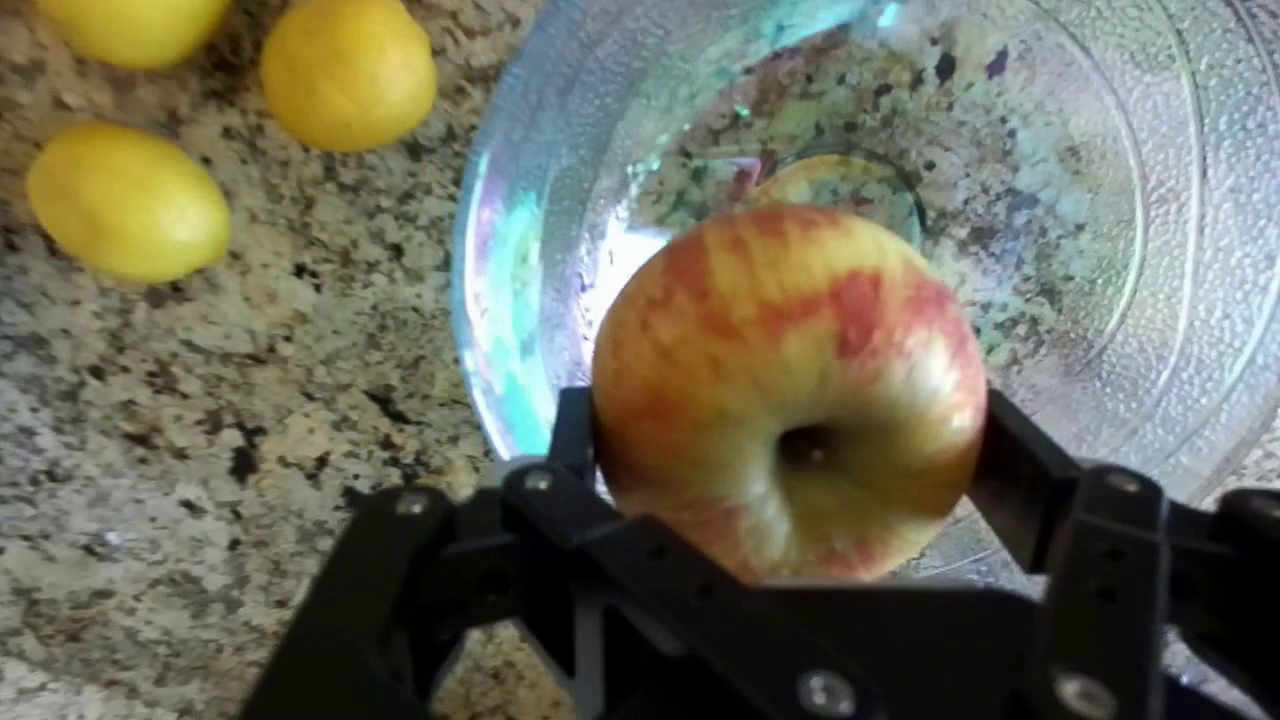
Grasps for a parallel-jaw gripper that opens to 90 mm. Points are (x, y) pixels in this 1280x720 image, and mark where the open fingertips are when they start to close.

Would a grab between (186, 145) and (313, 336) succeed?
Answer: No

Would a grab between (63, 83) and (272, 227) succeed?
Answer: No

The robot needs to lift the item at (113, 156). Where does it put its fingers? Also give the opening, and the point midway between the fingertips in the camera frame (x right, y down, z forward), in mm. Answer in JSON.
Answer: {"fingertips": [[47, 131], [237, 268]], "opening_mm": 83, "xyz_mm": [-203, -65, 299]}

